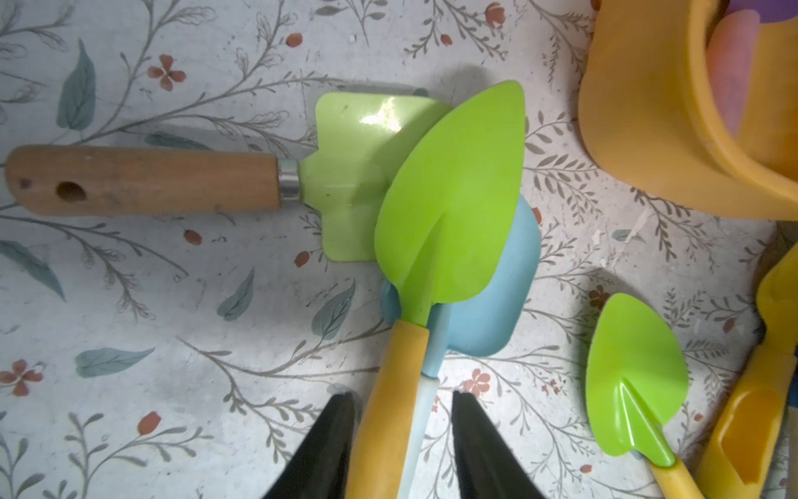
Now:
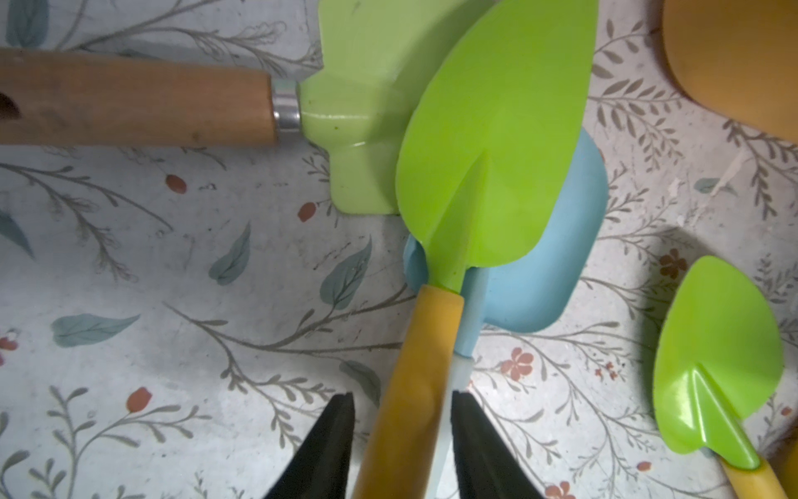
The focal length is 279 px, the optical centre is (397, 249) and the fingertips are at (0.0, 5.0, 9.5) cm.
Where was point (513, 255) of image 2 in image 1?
[470, 293]
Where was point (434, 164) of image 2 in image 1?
[404, 226]
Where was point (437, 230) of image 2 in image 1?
[408, 276]
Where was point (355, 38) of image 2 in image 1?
[343, 129]
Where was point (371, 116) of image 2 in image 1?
[355, 185]
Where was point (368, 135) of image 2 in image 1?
[353, 199]
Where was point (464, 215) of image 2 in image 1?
[429, 262]
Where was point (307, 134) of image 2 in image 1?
[304, 200]
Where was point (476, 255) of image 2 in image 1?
[440, 294]
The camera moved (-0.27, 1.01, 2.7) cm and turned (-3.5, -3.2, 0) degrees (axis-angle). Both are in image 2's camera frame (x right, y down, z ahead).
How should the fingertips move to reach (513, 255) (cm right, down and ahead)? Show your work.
Same point in image 1: (470, 293)
Lens distortion: small
Corrected for the turn = (470, 293) rotated by (3.5, 3.2, 0) degrees = (486, 276)
Parallax in x = 486 - 513 = -27 px
Pixels from centre = 486 - 397 = 89 px
Depth = (focal length * move right - pixels from centre * move ahead) / parallax = (279 * (-0.27) - 89 * 2.7) / (-27) = (-75.33 - 240.3) / (-27) = -315.63 / (-27) = 11.7 cm
Right of the camera = (x - centre x) * depth / focal length = (513 - 397) * 11.7 / 279 = 4.9 cm
Down from the camera = (y - centre y) * depth / focal length = (255 - 249) * 11.7 / 279 = 0.3 cm
From the fingertips = (right, down, depth) - fingertips = (4.9, 0.3, 11.7) - (0.0, 5.0, 9.5) = (4.9, -4.7, 2.2) cm
Between the fingers? no
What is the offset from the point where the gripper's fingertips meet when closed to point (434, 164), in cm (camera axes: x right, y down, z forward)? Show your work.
Same point in image 1: (404, 226)
Lens distortion: small, but non-square pixels can throw off triangulation
Depth by eye ≈ 9.7 cm
Right of the camera ≈ 1.3 cm
Down from the camera ≈ -2.8 cm
From the fingertips = (right, down, depth) - fingertips = (1.3, -2.8, 9.7) - (0.0, 5.0, 9.5) = (1.3, -7.8, 0.2) cm
Between the fingers? no
